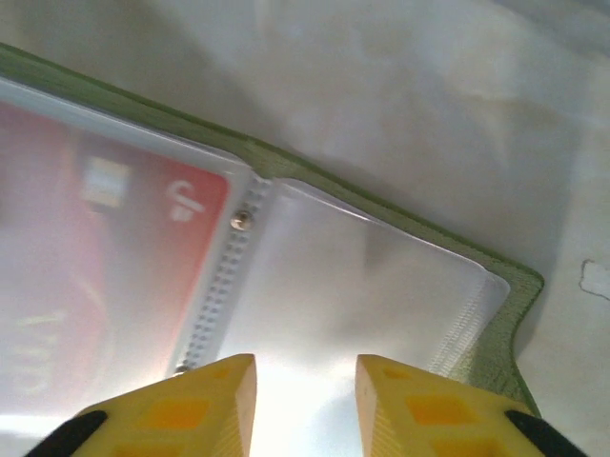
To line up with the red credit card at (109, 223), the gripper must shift left.
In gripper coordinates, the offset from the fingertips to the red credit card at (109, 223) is 0.065 m left, 0.022 m up and 0.043 m forward.
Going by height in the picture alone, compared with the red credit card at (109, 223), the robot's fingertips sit lower.
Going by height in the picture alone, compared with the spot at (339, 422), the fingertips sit higher.
